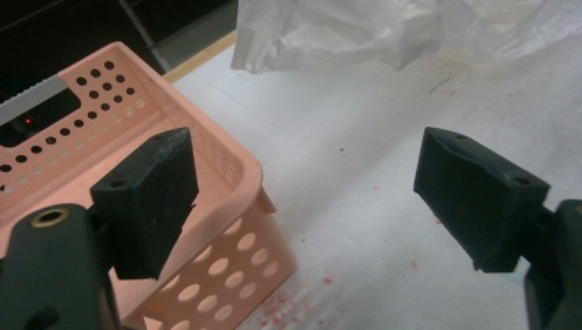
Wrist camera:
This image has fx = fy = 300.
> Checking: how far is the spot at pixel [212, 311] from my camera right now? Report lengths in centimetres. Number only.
13.6
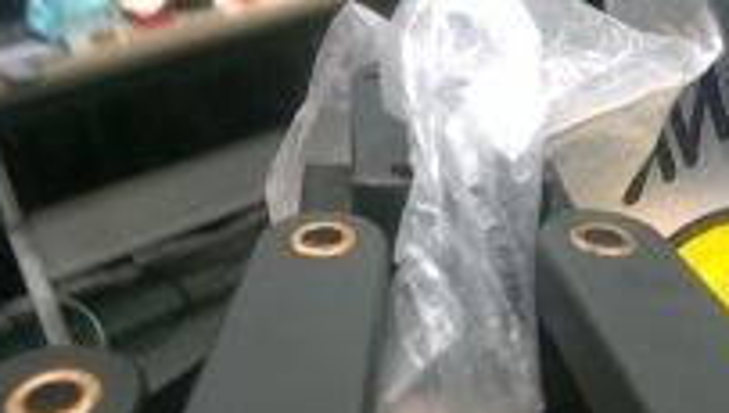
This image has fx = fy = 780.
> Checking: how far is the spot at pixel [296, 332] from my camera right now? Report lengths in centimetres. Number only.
6.8
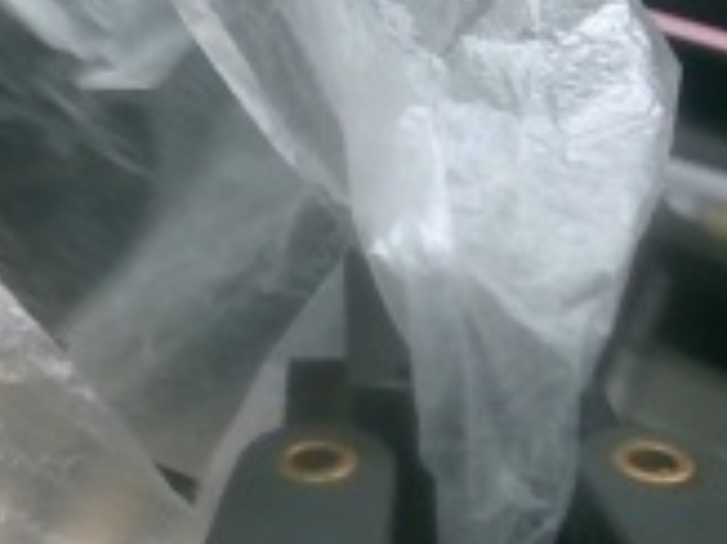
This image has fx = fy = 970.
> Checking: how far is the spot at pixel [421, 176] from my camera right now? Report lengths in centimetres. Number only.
8.8
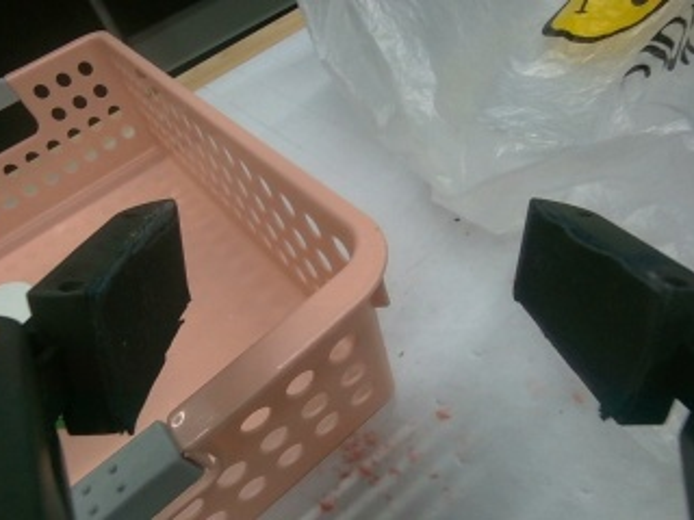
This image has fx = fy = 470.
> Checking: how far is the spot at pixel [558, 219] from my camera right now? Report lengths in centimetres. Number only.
9.5
